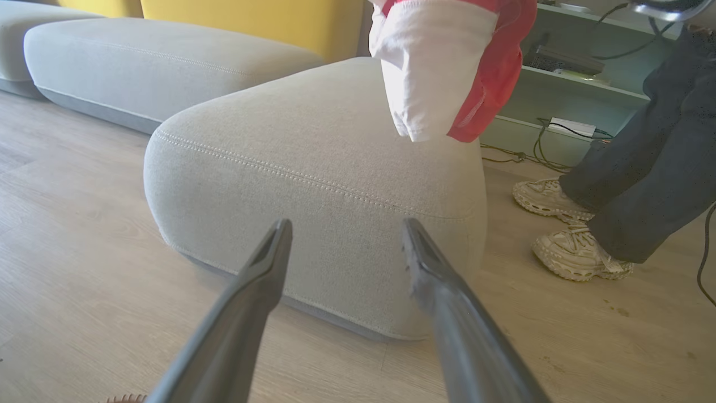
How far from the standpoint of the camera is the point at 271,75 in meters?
0.813

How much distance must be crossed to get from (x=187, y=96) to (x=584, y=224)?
127.6 cm

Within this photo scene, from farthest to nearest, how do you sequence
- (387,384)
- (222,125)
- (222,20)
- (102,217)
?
(222,20)
(102,217)
(387,384)
(222,125)

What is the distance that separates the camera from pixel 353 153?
1.306 feet

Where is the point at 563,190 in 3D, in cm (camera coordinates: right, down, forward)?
(74.5, -4.1, 99.7)

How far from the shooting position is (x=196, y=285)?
1.951ft

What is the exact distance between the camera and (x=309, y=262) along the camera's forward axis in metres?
0.417

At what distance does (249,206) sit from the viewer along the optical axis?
0.403 meters

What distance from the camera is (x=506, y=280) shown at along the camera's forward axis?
75.8 cm

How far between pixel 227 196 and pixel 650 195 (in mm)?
933

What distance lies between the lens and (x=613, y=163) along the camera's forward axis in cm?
85.5

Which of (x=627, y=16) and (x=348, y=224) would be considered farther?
(x=627, y=16)

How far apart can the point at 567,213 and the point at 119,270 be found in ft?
4.437

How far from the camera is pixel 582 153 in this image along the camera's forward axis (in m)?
1.339

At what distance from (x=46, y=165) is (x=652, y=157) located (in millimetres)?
1849

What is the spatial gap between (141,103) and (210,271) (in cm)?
69.5

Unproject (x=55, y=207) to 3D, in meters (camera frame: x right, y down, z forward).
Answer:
(-0.807, 0.018, 0.697)

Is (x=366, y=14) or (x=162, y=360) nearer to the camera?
(x=162, y=360)

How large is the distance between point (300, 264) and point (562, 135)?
1.505 meters

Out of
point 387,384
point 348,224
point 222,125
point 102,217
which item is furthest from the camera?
point 102,217

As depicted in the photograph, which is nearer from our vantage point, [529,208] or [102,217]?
[102,217]

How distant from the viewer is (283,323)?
55.9cm

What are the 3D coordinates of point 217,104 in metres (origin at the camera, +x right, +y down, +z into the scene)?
(-0.245, -0.170, 0.474)
